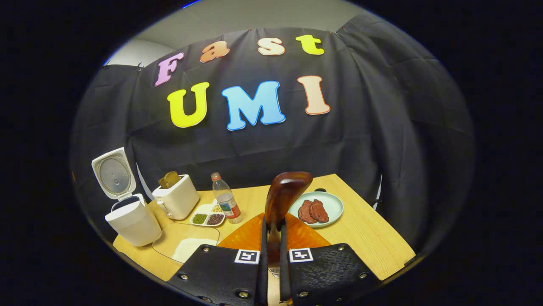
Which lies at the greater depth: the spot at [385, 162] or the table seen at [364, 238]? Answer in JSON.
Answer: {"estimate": "spot at [385, 162]"}
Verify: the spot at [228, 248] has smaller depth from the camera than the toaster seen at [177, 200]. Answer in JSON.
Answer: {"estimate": true}
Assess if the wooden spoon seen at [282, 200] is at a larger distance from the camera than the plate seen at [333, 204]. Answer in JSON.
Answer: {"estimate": false}
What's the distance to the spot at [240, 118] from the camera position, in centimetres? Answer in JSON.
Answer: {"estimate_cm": 78.8}
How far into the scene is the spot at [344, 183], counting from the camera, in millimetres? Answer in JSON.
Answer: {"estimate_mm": 583}
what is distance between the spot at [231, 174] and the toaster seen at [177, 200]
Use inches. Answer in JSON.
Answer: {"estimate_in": 17.3}
